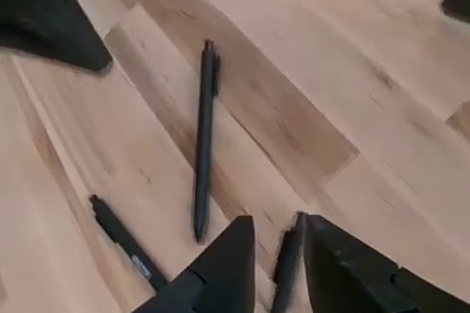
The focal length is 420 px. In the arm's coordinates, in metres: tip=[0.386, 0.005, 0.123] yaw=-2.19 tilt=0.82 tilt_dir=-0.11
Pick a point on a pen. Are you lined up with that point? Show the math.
Pen: at (279, 299)
Spot straight below the gripper: (378, 266)
Offset right in the image ≈ -0.053 m
Offset up in the image ≈ -0.017 m
Image right, in the arm's axes = (cos(yaw), sin(yaw)) = (cos(-2.19), sin(-2.19)) = (-0.580, -0.814)
Image up, in the arm's axes = (-sin(yaw), cos(yaw)) = (0.814, -0.580)
Move = offset right × image right + offset up × image up = -0.053 × (-0.580, -0.814) + (-0.017) × (0.814, -0.580) = (0.017, 0.053) m
Goal = tip + move = (0.386, 0.005) + (0.017, 0.053) = (0.403, 0.058) m
Distance to move = √(0.017² + 0.053²) = 0.056 m
Lined up (within 0.02 m)? 0.056 ≥ 0.02, so no
